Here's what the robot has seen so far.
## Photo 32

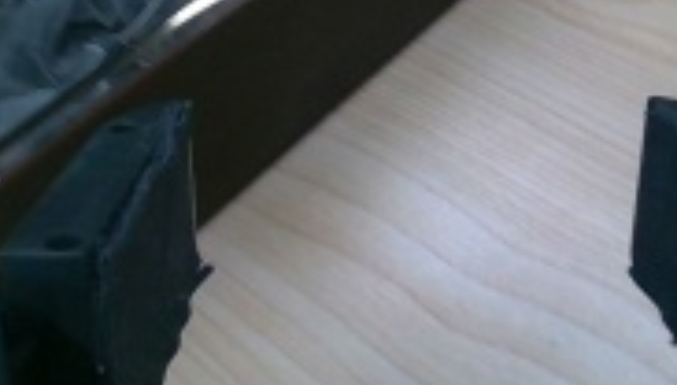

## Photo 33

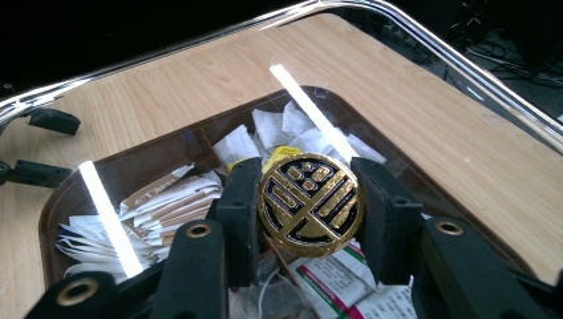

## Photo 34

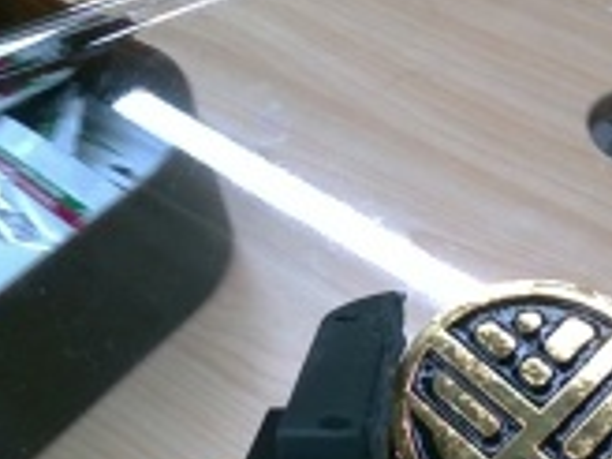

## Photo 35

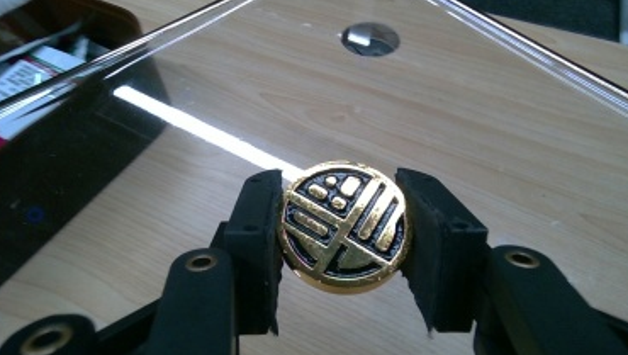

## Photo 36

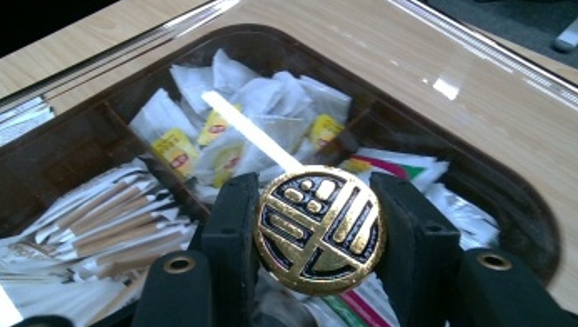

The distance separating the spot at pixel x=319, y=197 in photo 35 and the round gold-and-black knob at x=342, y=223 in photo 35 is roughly 0.009 m.
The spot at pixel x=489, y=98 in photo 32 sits 0.236 m from the camera.
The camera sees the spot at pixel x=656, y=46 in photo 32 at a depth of 0.240 m.
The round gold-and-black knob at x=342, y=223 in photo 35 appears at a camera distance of 0.087 m.
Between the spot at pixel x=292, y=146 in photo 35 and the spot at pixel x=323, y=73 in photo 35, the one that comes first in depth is the spot at pixel x=292, y=146 in photo 35.
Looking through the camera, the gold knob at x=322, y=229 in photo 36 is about 0.086 m away.
